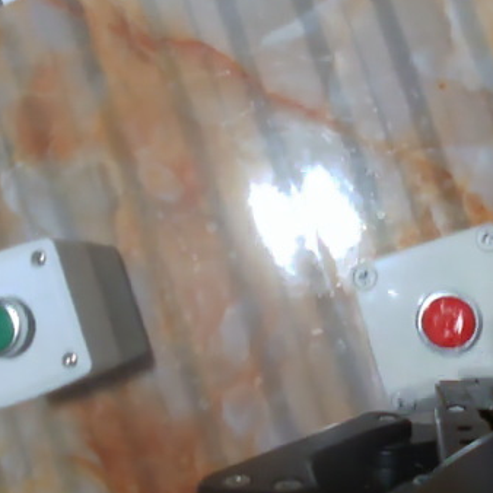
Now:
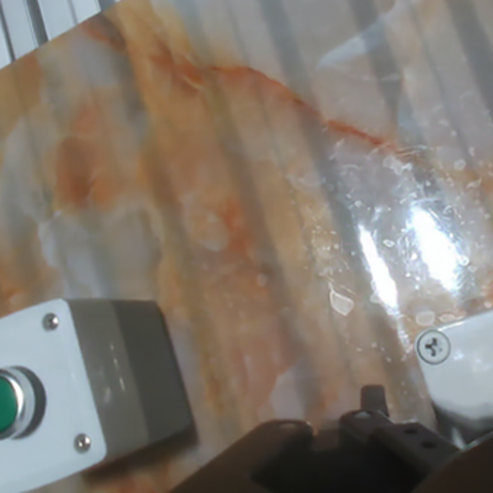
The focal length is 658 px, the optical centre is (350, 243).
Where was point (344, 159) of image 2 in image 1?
[284, 127]
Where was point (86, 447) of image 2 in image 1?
[73, 363]
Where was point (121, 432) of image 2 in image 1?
[101, 351]
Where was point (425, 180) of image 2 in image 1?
[351, 147]
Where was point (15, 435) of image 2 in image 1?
[9, 354]
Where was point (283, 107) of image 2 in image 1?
[230, 79]
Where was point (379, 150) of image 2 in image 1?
[314, 121]
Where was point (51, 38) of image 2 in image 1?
[8, 1]
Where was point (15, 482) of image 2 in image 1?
[7, 394]
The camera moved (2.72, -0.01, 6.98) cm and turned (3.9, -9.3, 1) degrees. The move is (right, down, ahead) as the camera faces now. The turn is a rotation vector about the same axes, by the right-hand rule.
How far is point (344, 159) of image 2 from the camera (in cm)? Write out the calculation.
Same point in image 1: (284, 127)
Lens distortion: small
With the camera's turn undone = (284, 127) rotated by (-3.9, 9.3, -1) degrees = (390, 173)
Parallax in x = 390 - 344 = 46 px
Pixels from centre = 390 - 350 = 40 px
Depth = (focal length * move right - pixels from centre * move ahead) / parallax = (658 * 2.72 - 40 * 6.98) / 46 = (1789.76 - 279.2) / 46 = 1510.56 / 46 = 32.8 cm
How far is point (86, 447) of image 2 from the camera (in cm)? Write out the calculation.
Same point in image 1: (73, 363)
Lens distortion: small
With the camera's turn undone = (73, 363) rotated by (-3.9, 9.3, -1) degrees = (191, 406)
Parallax in x = 191 - 86 = 105 px
Pixels from centre = 191 - 350 = -159 px
Depth = (focal length * move right - pixels from centre * move ahead) / parallax = (658 * 2.72 - (-159) * 6.98) / 105 = (1789.76 - (-1109.82)) / 105 = 2899.58 / 105 = 27.6 cm
